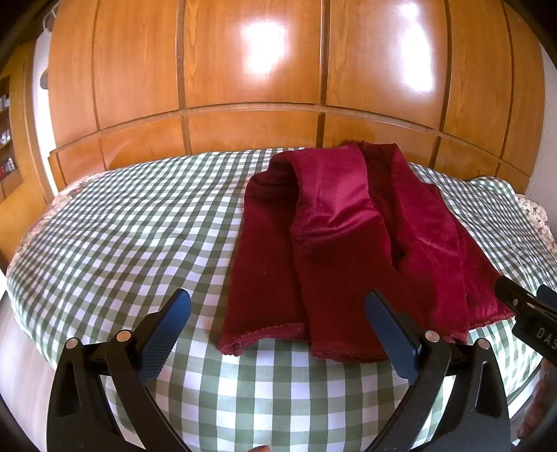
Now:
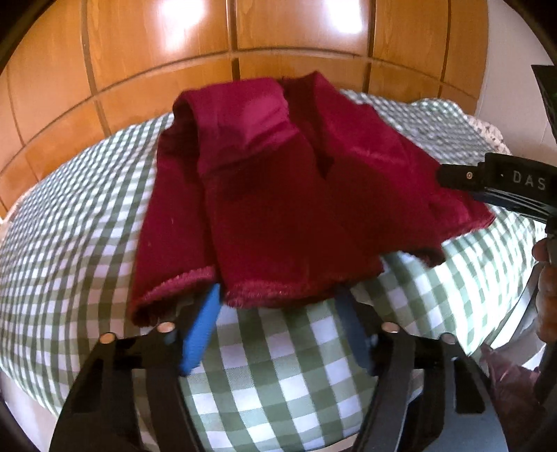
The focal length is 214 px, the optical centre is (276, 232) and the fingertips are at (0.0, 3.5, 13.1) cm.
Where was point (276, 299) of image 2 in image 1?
[346, 356]
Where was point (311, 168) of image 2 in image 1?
[386, 254]
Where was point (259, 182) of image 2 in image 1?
[343, 256]
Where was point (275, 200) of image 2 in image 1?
[356, 278]
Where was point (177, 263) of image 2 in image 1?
[269, 311]
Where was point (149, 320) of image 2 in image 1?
[235, 351]
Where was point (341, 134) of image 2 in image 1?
[411, 219]
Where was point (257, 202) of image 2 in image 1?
[341, 275]
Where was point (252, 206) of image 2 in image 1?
[338, 278]
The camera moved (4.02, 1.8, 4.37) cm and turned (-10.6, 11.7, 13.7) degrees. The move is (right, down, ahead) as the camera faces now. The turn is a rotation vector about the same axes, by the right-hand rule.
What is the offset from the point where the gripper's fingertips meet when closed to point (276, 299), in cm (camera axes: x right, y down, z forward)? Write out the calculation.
Match in image 1: (346, 356)
Lens distortion: too large to triangulate
Depth ≈ 11.6 cm
Right of the camera ≈ 0.0 cm
Down from the camera ≈ 3.8 cm
Offset = (right, down, depth) − fingertips = (0.0, 3.8, 11.6) − (0.0, 3.5, 13.1) = (0.0, 0.3, -1.5) cm
Is that point where the fingertips would close? yes
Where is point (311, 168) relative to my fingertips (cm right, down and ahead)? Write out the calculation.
Match in image 1: (386, 254)
Lens distortion: too large to triangulate
Depth ≈ 17.6 cm
Right of the camera = (x − centre x) × depth / focal length = (311 − 276) × 17.6 / 214 = 2.9 cm
Down from the camera = (y − centre y) × depth / focal length = (168 − 232) × 17.6 / 214 = -5.3 cm
Offset = (right, down, depth) − fingertips = (2.9, -5.3, 17.6) − (0.0, 3.5, 13.1) = (2.9, -8.8, 4.5) cm
Is that point where the fingertips would close? no
